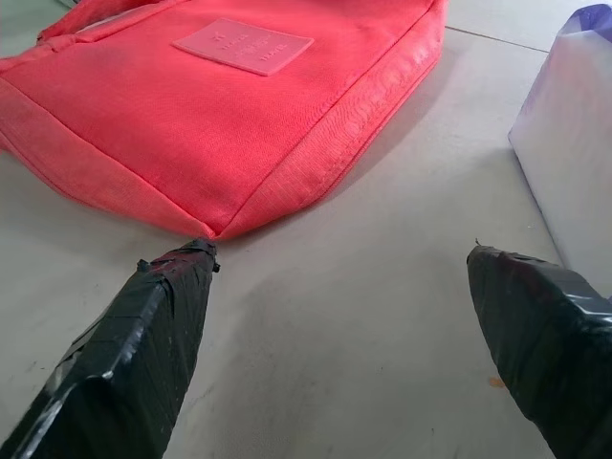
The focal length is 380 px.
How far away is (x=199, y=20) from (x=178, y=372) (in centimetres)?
20.9

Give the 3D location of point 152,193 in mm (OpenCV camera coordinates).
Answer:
(-51, -13, 130)

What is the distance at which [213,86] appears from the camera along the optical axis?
166 mm

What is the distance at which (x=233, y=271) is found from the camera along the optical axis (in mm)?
125

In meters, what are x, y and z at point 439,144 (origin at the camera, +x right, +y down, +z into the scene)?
(0.064, -0.039, 0.172)

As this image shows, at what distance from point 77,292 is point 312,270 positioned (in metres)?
0.075

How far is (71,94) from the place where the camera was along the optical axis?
166 millimetres

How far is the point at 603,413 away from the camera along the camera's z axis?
56mm

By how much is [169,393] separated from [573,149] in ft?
0.456

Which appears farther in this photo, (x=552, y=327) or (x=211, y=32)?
(x=211, y=32)

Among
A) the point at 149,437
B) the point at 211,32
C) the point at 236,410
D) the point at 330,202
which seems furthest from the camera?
the point at 211,32

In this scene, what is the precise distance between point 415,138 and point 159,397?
0.153 m

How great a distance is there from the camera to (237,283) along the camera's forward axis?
12.2 centimetres

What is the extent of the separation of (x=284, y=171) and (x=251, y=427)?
0.268 ft

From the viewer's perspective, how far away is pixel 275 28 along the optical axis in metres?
0.203

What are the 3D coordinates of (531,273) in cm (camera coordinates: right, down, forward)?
(4.5, 0.8, 7.2)

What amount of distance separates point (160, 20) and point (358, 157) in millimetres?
151

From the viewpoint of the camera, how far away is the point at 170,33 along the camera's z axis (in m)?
0.204

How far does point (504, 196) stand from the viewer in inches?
5.92

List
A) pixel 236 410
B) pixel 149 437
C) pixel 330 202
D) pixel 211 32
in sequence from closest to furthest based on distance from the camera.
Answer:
pixel 149 437 → pixel 236 410 → pixel 330 202 → pixel 211 32

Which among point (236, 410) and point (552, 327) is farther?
point (236, 410)

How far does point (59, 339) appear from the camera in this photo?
10.9cm

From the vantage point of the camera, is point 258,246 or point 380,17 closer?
point 258,246
